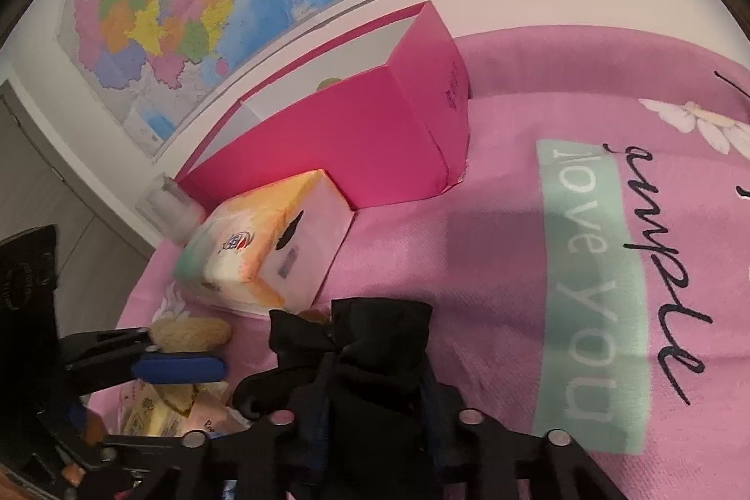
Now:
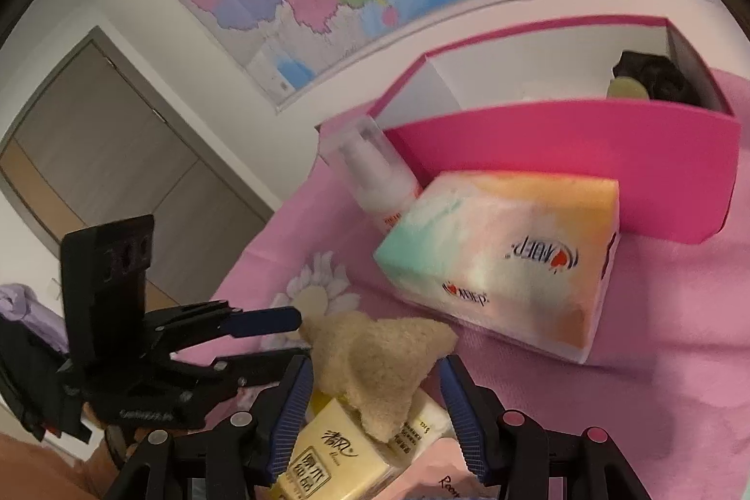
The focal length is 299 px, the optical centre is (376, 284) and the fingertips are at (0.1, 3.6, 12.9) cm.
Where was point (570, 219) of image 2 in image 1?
[261, 212]
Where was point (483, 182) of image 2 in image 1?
[234, 201]
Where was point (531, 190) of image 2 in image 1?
[254, 198]
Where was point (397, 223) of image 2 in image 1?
[186, 247]
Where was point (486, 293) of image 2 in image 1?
[214, 281]
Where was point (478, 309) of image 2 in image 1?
[227, 296]
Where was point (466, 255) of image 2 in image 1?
[205, 258]
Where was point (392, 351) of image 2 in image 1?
[168, 344]
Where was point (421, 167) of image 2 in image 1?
[211, 199]
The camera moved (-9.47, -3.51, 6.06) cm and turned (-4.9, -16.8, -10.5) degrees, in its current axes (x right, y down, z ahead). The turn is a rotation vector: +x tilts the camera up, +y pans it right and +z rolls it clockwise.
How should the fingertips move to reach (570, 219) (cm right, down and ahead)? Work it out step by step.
In image 1: (261, 212)
Lens distortion: too large to triangulate
Depth ≈ 11.0 cm
Right of the camera ≈ 8.6 cm
Down from the camera ≈ -2.9 cm
Offset = (right, down, depth) - fingertips = (8.6, -2.9, 11.0) - (0.1, 3.6, 12.9) = (8.5, -6.5, -1.9) cm
If I closed now, would that point be between the fingertips? no
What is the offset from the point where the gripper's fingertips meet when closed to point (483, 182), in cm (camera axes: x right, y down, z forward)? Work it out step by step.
In image 1: (234, 201)
Lens distortion: too large to triangulate
Depth ≈ 15.9 cm
Right of the camera ≈ 6.2 cm
Down from the camera ≈ -6.0 cm
Offset = (right, down, depth) - fingertips = (6.2, -6.0, 15.9) - (0.1, 3.6, 12.9) = (6.1, -9.6, 3.0) cm
If I closed now, would that point be between the fingertips? no
